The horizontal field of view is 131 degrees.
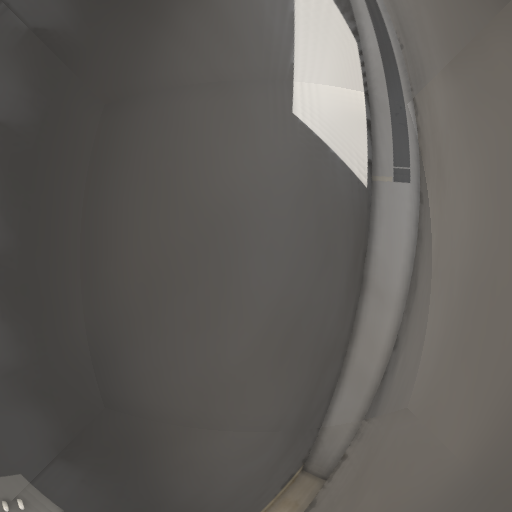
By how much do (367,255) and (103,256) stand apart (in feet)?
2.309

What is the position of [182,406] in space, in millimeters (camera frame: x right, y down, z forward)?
(-65, 133, 160)

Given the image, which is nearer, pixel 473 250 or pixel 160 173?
pixel 473 250

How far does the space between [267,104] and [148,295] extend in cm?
20.1

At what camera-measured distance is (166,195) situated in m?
0.129

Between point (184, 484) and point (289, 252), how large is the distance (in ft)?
1.091

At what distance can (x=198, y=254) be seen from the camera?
15.7 cm

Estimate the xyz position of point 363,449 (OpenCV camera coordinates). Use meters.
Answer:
(0.145, 0.261, 0.197)

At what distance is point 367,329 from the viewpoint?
0.659 metres

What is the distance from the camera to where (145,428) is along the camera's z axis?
0.129m

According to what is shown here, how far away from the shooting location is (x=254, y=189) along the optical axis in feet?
0.636

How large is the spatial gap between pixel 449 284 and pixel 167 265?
0.176 metres

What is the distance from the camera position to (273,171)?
21.2 cm

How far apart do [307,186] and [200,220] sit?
17.1 cm

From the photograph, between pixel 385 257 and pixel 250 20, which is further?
pixel 385 257

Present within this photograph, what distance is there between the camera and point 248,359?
22.7cm

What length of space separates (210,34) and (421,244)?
462 mm

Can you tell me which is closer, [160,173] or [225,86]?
[160,173]

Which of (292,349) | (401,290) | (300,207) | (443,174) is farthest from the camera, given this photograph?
(401,290)

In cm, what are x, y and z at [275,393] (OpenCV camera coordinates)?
(3.0, 21.2, 30.1)

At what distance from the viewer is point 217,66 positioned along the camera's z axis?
5.24 inches

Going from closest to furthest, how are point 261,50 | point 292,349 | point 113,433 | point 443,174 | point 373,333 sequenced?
point 113,433 < point 443,174 < point 261,50 < point 292,349 < point 373,333

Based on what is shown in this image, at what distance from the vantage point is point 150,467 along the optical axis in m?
0.130
